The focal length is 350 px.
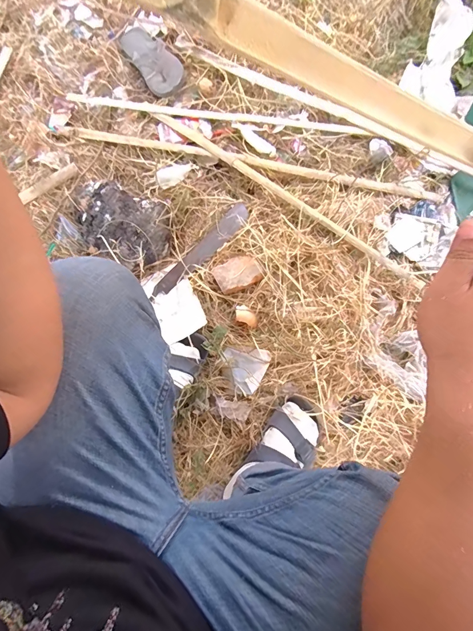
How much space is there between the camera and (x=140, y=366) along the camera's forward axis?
0.360 meters

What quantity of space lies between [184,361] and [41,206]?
0.511 meters

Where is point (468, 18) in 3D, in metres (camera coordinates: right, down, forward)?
(0.563, -0.721, 0.849)

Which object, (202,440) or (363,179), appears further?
(363,179)

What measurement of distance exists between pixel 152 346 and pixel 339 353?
44.4 cm

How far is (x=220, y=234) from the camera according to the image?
795mm

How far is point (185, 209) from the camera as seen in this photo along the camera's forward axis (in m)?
0.787

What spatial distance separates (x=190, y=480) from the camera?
66.1cm

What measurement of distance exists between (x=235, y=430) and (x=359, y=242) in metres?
0.477

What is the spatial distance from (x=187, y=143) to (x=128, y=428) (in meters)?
0.748

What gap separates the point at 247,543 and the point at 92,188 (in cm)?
73.3

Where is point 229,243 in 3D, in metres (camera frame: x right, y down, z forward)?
(-0.016, -0.161, 0.784)

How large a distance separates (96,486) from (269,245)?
1.927ft

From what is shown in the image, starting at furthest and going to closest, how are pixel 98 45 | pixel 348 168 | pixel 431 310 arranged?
1. pixel 98 45
2. pixel 348 168
3. pixel 431 310

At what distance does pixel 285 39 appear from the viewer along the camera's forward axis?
0.212m

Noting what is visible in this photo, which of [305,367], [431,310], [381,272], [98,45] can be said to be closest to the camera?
[431,310]

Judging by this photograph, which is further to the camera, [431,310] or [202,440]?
[202,440]

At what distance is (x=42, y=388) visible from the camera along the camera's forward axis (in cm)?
28.3

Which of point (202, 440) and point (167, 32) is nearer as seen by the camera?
point (202, 440)

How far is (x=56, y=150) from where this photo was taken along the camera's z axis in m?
0.886

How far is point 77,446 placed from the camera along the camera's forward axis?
337 millimetres

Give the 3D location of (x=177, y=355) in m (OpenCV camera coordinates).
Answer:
(-0.118, 0.080, 0.702)

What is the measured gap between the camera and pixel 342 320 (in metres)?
0.727
